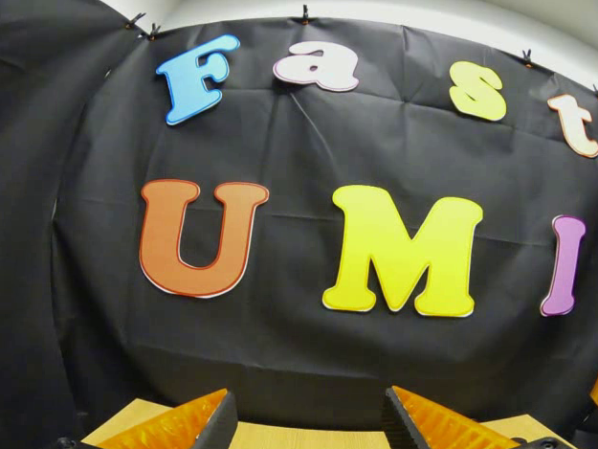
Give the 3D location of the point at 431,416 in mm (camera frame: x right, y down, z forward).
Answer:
(52, 84, 89)

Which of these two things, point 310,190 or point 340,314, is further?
point 310,190

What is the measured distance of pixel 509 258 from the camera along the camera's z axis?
0.573 metres

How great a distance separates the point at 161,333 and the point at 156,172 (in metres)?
0.414

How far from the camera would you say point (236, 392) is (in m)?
0.552

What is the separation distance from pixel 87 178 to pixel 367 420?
3.048 feet

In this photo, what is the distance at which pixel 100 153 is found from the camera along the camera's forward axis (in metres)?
0.642

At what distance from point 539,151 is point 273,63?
30.33 inches

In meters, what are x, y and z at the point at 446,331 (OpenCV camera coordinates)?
(0.308, 0.244, 0.546)

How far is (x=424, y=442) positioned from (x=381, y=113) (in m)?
0.731

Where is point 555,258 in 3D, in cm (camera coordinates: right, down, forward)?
(63.0, 6.2, 55.8)

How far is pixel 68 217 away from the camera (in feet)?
1.974

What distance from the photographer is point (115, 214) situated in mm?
628

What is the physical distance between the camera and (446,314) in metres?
0.553

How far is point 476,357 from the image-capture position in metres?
0.529

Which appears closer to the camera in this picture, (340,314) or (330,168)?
(340,314)

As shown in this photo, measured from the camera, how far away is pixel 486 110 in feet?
2.177

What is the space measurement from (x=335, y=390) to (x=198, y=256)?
0.429 meters

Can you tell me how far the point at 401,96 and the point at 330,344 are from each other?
684mm

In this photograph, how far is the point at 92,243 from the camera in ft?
1.971
